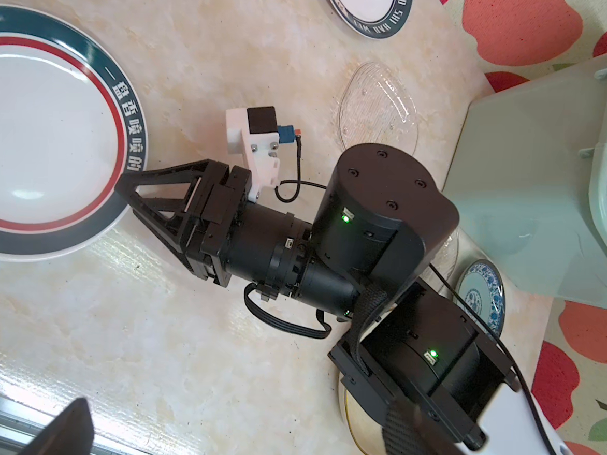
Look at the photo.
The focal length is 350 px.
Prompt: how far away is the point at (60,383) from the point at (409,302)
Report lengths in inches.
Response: about 11.1 inches

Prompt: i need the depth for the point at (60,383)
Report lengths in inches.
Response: about 10.3 inches

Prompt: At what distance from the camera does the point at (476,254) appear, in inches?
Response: about 26.0 inches

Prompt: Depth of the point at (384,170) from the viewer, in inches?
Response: about 8.3 inches

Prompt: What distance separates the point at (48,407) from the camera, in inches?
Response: about 10.1 inches

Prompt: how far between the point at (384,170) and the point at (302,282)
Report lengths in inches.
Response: about 3.6 inches

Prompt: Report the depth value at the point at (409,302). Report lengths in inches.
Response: about 10.2 inches

